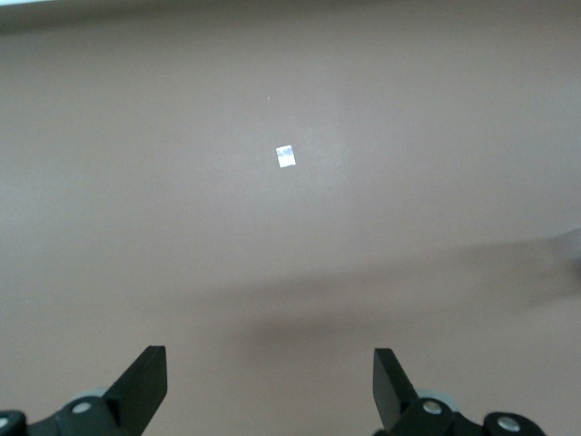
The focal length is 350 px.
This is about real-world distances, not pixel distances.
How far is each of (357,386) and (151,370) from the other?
0.500 m

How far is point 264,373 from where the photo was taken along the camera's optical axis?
0.563m

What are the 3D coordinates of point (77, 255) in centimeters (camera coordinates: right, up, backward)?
(-34.3, -5.4, -55.5)

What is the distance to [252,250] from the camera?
1.805 ft

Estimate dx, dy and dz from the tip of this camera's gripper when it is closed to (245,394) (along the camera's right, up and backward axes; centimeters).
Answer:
(-6.7, -21.7, -40.1)

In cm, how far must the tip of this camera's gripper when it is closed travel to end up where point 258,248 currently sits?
38.9

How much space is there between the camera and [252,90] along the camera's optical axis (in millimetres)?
534

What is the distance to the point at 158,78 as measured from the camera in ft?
1.756

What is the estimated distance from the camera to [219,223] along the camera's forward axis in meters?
0.548

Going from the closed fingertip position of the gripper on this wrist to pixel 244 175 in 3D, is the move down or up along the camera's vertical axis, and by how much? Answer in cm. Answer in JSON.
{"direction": "up", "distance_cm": 13.3}

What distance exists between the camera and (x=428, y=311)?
1.810 feet

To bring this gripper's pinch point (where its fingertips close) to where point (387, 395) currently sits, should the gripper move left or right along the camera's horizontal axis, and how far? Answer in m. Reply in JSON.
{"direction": "right", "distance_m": 0.044}

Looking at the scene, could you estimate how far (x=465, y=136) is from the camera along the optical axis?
53.4cm

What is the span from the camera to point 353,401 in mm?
563

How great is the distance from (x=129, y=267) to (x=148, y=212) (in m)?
0.094

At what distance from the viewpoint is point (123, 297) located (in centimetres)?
55.8

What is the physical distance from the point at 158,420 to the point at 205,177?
1.320 feet

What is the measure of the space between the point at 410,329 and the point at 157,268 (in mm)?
412

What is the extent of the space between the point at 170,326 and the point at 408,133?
47.9 centimetres

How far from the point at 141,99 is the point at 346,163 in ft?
1.083

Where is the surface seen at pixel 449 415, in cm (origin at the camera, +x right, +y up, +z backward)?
(4.5, -5.6, -10.1)

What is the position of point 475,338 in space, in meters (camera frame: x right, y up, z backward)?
(0.288, -0.184, -0.553)
